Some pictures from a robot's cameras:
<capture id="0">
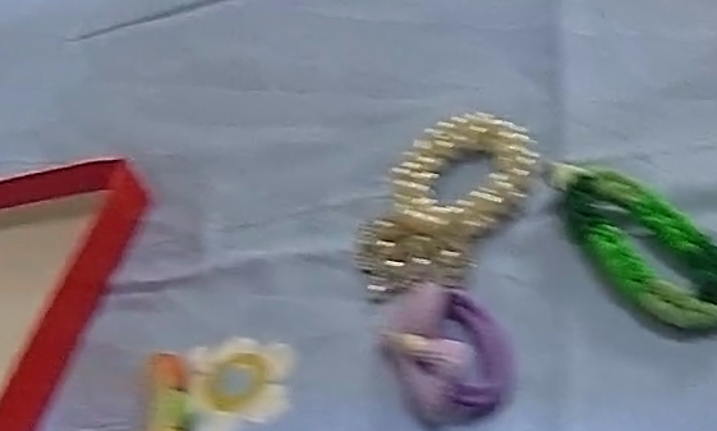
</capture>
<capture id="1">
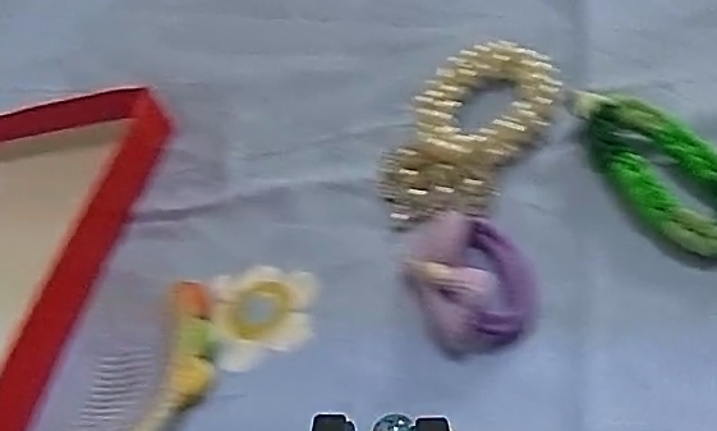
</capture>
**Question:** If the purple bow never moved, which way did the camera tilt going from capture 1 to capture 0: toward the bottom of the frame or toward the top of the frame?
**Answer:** toward the top of the frame

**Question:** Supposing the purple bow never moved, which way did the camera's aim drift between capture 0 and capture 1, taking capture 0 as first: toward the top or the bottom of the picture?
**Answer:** the bottom

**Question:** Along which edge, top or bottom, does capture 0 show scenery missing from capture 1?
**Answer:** top

